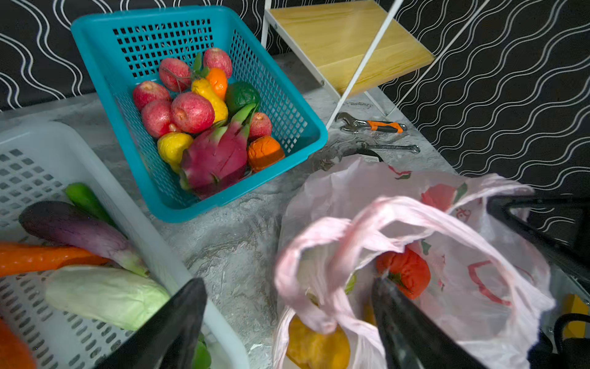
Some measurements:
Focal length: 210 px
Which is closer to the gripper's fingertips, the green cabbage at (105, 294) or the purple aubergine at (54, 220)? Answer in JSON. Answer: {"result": "green cabbage"}
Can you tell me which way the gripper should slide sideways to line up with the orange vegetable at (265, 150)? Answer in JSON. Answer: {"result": "left"}
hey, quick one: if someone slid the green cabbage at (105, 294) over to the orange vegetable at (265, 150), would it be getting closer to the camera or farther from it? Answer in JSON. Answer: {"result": "farther"}
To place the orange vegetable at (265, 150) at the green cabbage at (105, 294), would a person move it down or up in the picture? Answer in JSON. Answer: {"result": "down"}
